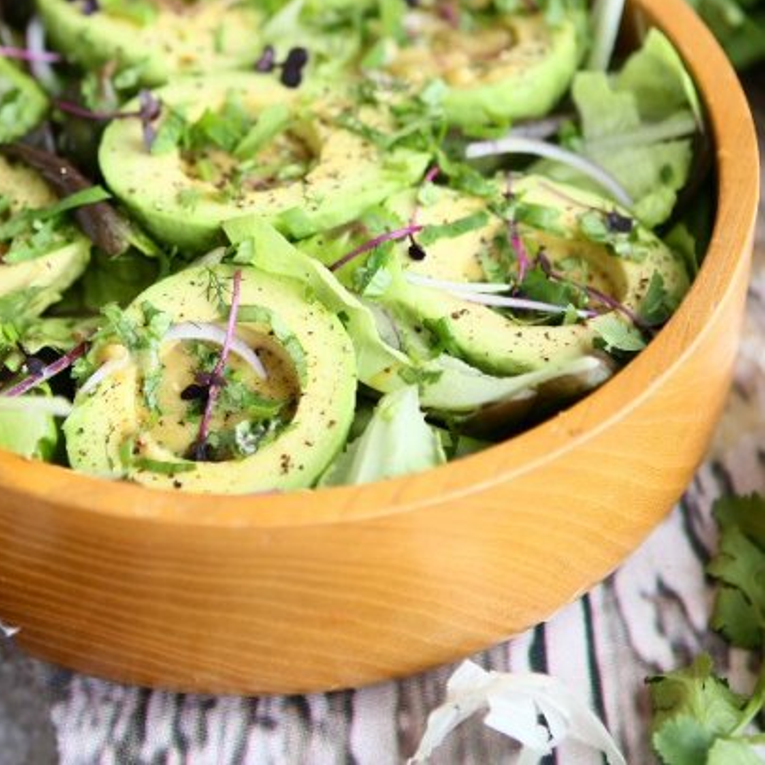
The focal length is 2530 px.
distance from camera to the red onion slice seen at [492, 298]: 66.6 centimeters
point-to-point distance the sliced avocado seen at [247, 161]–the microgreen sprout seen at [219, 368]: 8.1 centimeters
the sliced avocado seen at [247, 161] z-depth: 70.4 centimeters
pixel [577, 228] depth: 68.8 centimeters
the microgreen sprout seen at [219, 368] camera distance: 64.4 centimeters
